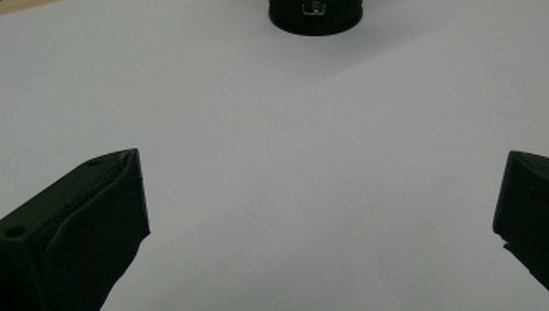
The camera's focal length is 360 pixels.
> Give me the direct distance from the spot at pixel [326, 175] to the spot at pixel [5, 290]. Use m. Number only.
0.152
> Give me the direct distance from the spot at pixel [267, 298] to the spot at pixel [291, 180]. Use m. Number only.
0.065
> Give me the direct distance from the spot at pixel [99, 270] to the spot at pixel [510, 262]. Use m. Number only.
0.164
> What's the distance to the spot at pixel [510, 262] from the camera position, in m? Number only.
0.153
